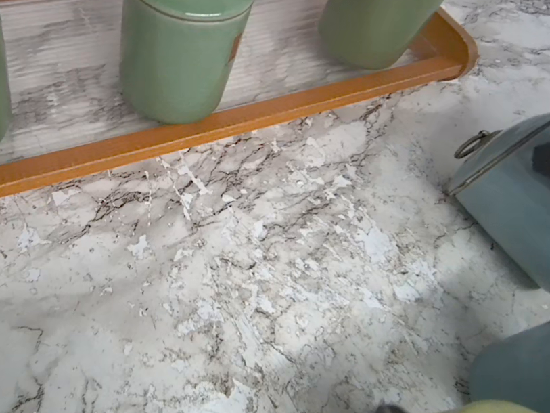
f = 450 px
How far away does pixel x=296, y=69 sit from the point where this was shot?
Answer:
40.0 cm or so.
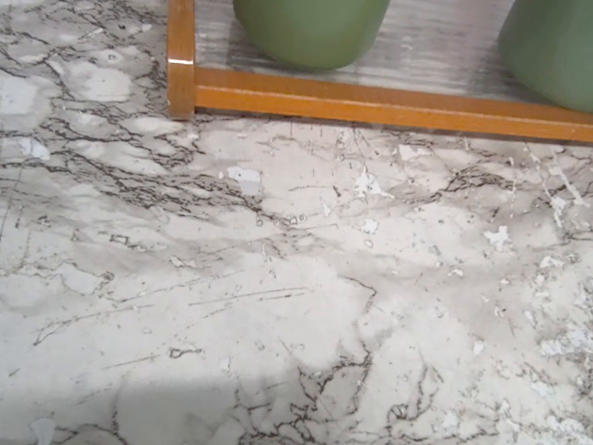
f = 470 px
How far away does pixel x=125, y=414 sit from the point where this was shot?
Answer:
15.7 cm or so.
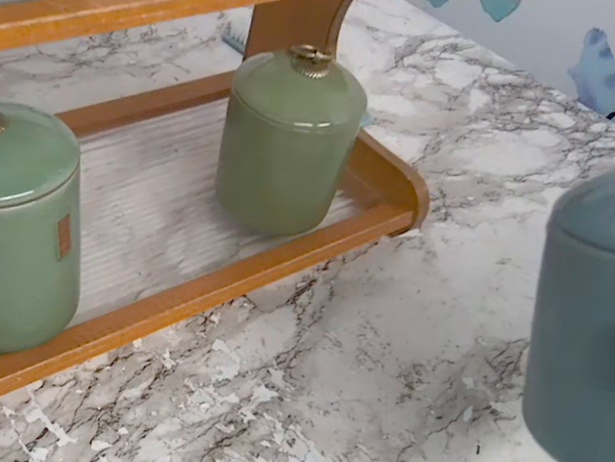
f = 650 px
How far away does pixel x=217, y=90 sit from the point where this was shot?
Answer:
50.7 cm or so.
